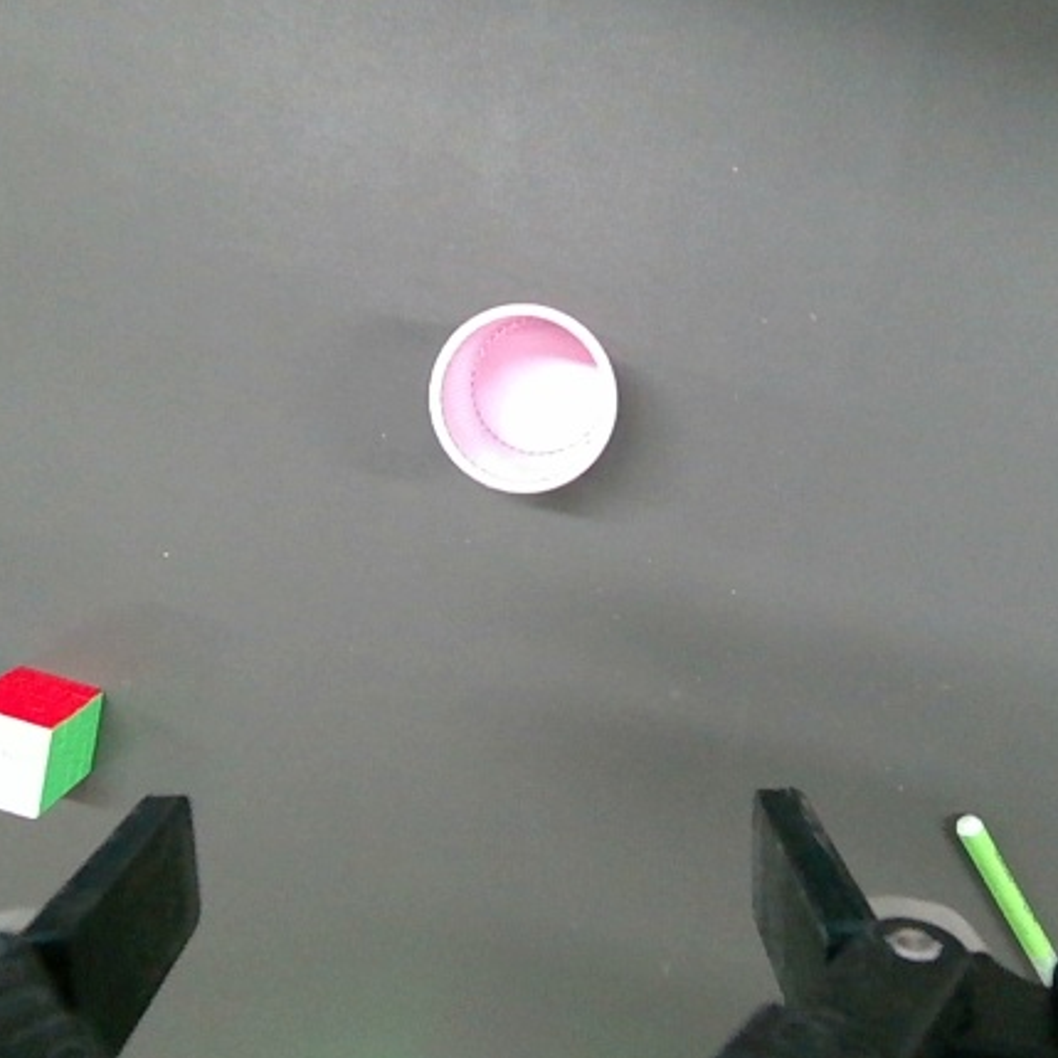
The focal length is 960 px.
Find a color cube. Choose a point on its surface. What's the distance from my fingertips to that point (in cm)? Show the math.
Where the fingertips would meet: pixel (477, 855), depth ≈ 16.4 cm
Color cube: pixel (25, 738), depth ≈ 55.6 cm
Ahead = object depth - fingertip depth = 55.6 - 16.4 = 39.2 cm
Right of the fingertips ≈ -29.0 cm
Down from the fingertips ≈ 8.1 cm
Total distance = √(ahead² + right² + down²) = √(39.2² + (-29.0)² + 8.1²) = 49.4 cm
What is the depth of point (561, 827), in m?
0.60
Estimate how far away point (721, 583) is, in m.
0.56
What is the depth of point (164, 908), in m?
0.14
